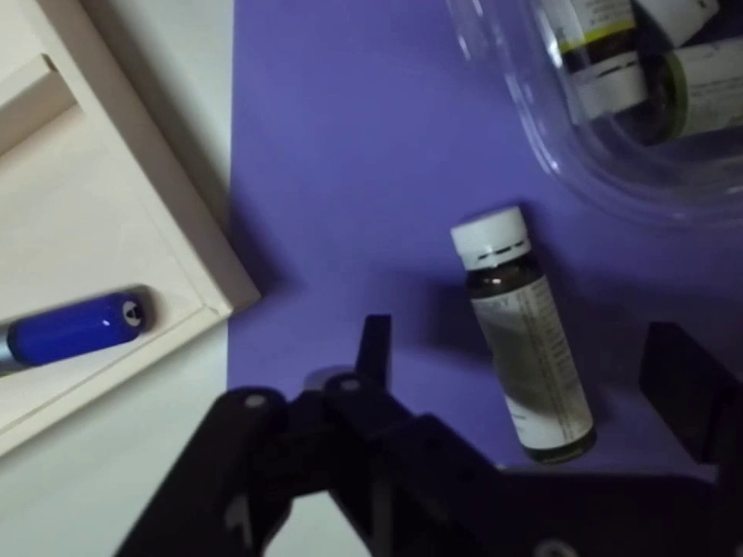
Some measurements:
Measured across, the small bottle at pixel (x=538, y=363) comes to 2.2 centimetres.
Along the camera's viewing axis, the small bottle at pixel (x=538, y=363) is 16.7 centimetres out.
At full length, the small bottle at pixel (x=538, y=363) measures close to 7.9 centimetres.
